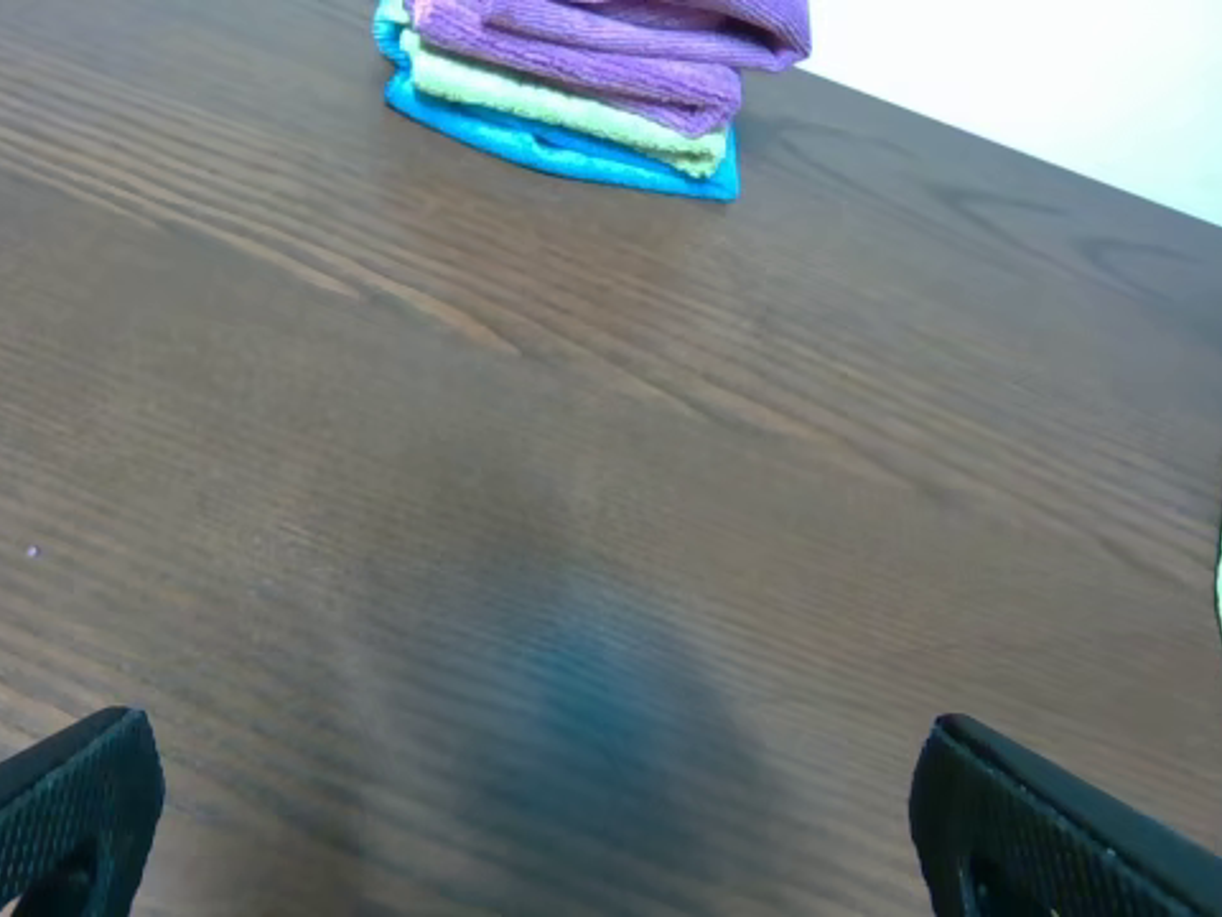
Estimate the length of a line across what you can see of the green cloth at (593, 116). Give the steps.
Real size ≈ 14.8 cm
Edges: (410, 59), (721, 157)
Apparent size = √((721 − 410)² + (157 − 59)²) = 326 px
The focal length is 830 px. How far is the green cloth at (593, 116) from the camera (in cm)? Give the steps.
Distance from the camera = focal length × real size / apparent size = 830 × 14.8 / 326 = 37.7 cm
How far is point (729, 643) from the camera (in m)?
0.251
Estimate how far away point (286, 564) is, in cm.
23.1
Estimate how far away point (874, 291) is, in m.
0.394
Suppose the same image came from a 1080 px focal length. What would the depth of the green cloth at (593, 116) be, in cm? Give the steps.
Distance from the camera = focal length × real size / apparent size = 1080 × 14.8 / 326 = 49.0 cm
